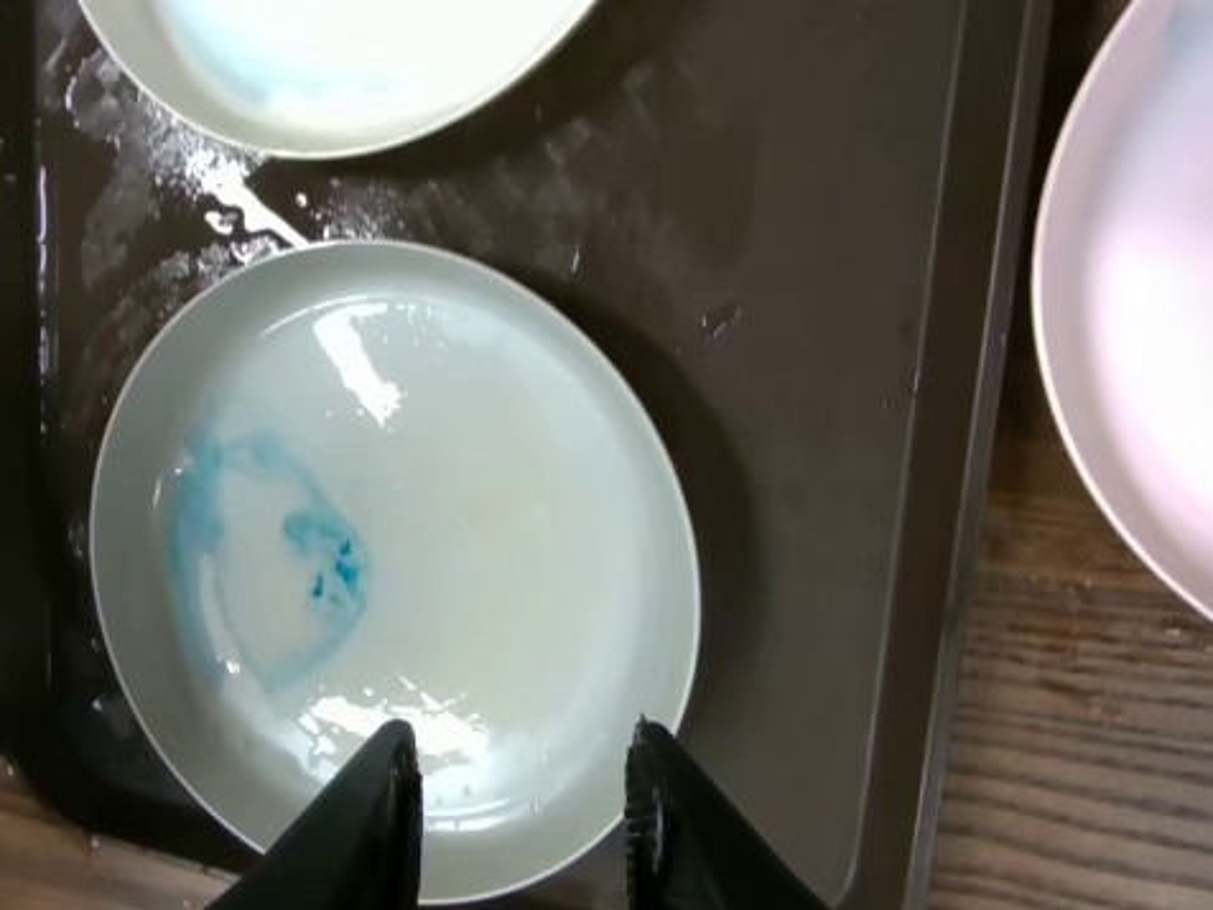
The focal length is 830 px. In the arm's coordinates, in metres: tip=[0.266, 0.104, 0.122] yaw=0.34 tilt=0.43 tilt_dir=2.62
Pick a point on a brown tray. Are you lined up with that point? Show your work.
Brown tray: pixel (811, 383)
Going straight down, the gripper lands at: (663, 545)
Gap right in the picture ≈ 0.035 m
Gap up in the picture ≈ 0.042 m
Picture right, in the arm's axes = (cos(yaw), sin(yaw)) = (cos(0.34), sin(0.34)) = (0.943, 0.333)
Picture up, in the arm's axes = (-sin(yaw), cos(yaw)) = (-0.333, 0.943)
Move = gap right × picture right + gap up × picture up = 0.035 × (0.943, 0.333) + 0.042 × (-0.333, 0.943) = (0.019, 0.051) m
Goal = tip + move = (0.266, 0.104) + (0.019, 0.051) = (0.285, 0.155) m
Distance to move = √(0.019² + 0.051²) = 0.054 m
Lined up (within 0.02 m)? 0.054 ≥ 0.02, so no
